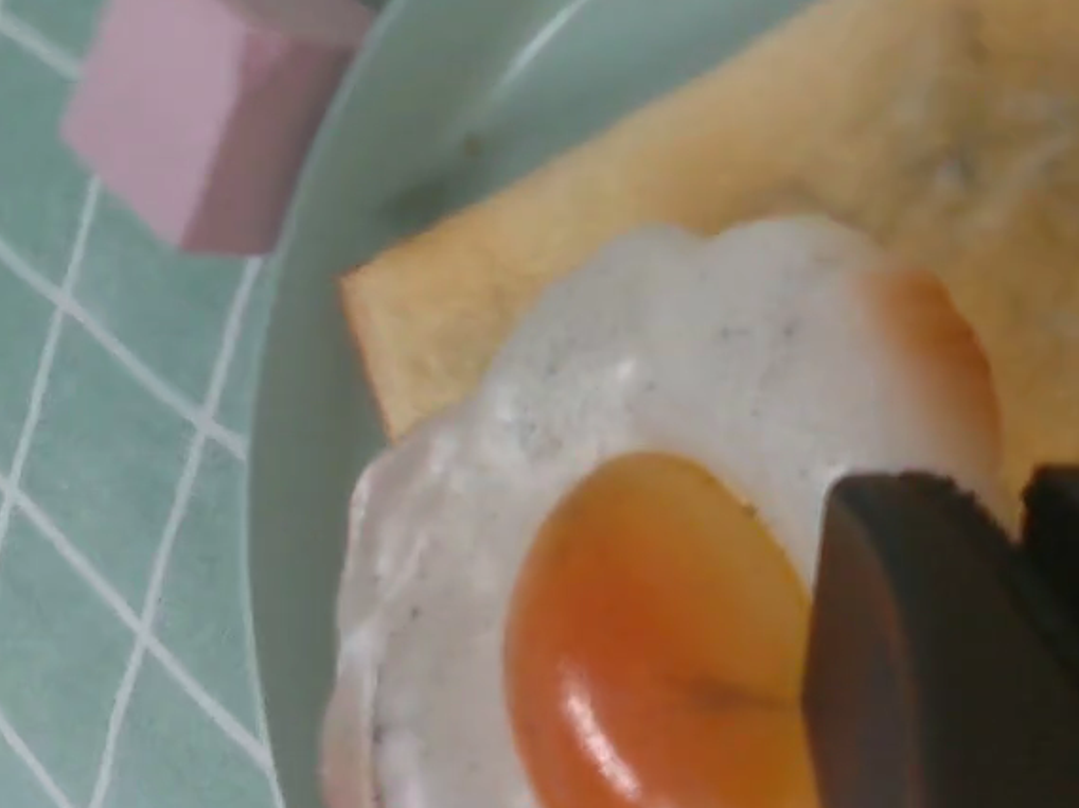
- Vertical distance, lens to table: 177 mm
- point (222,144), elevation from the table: 31 mm
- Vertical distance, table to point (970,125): 21 mm
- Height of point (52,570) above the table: 0 mm
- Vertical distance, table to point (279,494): 17 mm
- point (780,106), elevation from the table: 21 mm
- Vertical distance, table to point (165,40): 35 mm
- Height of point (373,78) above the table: 17 mm
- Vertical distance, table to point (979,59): 21 mm
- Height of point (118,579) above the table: 0 mm
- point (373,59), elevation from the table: 17 mm
